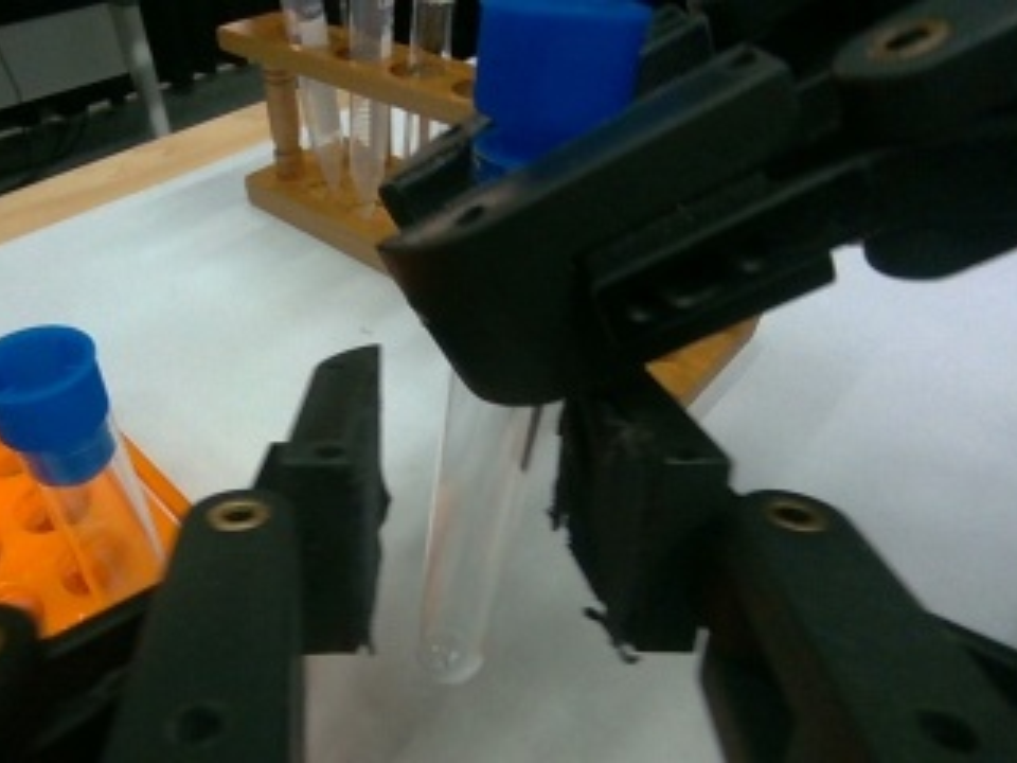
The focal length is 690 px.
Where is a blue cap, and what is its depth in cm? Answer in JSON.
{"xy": [33, 373], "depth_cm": 9.3}
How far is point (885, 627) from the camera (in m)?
0.053
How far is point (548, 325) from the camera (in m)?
0.071
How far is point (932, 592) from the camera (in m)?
0.191
